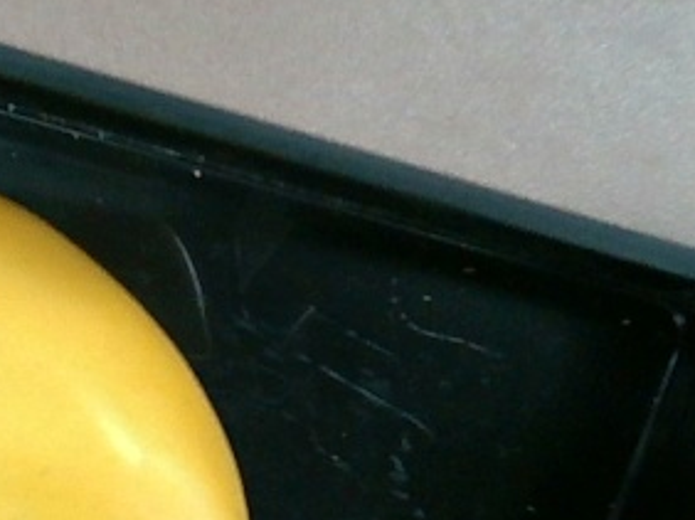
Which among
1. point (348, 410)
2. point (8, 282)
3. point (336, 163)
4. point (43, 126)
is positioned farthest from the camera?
point (348, 410)

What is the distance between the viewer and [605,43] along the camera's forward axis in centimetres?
22.7

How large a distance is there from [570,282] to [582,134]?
0.034 metres

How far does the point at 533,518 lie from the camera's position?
0.783 feet

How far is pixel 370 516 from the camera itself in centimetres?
23.0

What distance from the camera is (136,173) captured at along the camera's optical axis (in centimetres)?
21.0

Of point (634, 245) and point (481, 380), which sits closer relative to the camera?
point (634, 245)

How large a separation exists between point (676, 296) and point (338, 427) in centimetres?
8.0

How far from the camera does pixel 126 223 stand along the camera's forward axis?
0.210m

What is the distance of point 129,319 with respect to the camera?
12.0cm

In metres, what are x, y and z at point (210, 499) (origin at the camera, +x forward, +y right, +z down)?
(0.118, -0.017, 0.030)

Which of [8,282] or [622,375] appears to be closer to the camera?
[8,282]

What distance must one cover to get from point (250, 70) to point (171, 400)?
0.113 m

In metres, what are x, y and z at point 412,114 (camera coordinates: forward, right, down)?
(0.221, 0.014, -0.032)

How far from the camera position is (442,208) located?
0.151 meters

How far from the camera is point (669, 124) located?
0.760 ft

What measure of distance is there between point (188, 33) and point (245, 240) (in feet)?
0.154

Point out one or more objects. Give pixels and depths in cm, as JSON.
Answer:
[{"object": "banana", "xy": [35, 479], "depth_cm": 11.0}]
